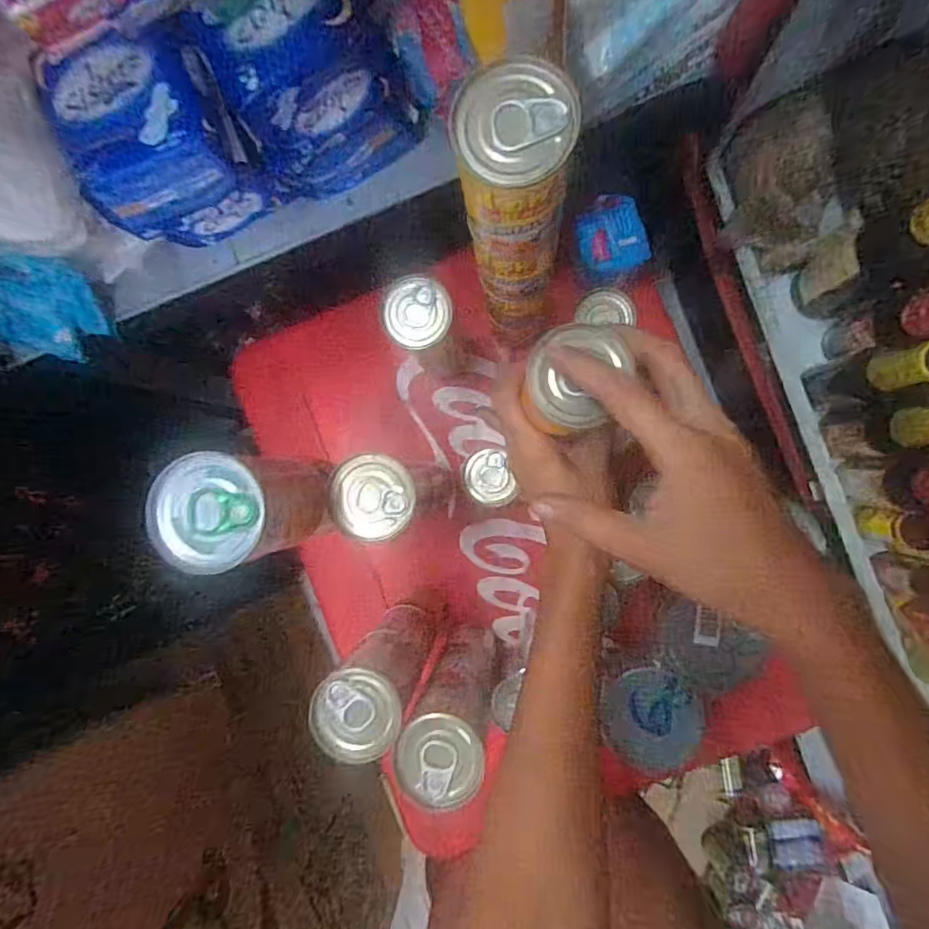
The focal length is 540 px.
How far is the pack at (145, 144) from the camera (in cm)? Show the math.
Edge pixels: (95, 40), (181, 223)
True size ~ 14.3 cm
Apparent size = sqrt((181 - 95)**2 + (223 - 40)**2) = 202 px
Depth = focal length * true size / apparent size = 540 * 14.3 / 202 = 38.2 cm
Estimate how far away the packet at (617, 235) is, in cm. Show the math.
Edge pixels: (613, 194), (613, 277)
True size ~ 7.6 cm
Apparent size = 277 - 194 = 83 px
Depth = focal length * true size / apparent size = 540 * 7.6 / 83 = 49.4 cm
